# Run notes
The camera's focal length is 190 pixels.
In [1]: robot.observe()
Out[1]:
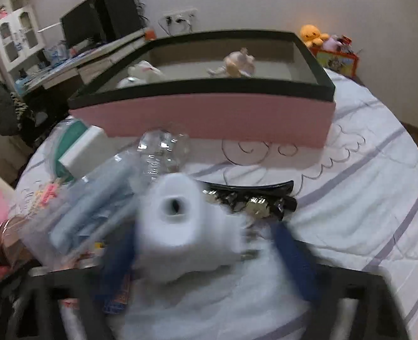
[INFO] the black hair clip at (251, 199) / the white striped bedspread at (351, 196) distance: 7.6 cm.
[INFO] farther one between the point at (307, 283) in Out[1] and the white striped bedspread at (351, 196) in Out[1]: The white striped bedspread at (351, 196) in Out[1].
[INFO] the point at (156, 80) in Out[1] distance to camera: 21.0 cm.
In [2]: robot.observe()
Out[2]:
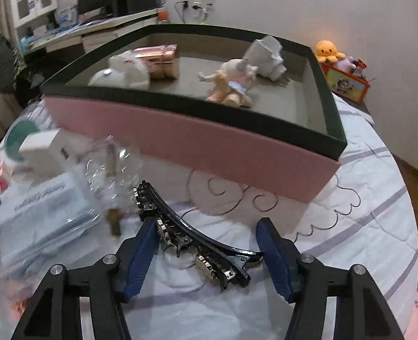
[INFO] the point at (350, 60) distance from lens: 74.4 cm.
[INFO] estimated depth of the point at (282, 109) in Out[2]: 18.9 cm.
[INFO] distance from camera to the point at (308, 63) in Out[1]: 17.1 cm.
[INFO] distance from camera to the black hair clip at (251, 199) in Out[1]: 11.4 cm.
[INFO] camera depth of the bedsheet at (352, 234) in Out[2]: 10.6 cm.
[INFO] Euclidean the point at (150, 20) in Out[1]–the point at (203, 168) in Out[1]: 146.8 cm.
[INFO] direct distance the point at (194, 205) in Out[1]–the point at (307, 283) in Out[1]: 6.0 cm.
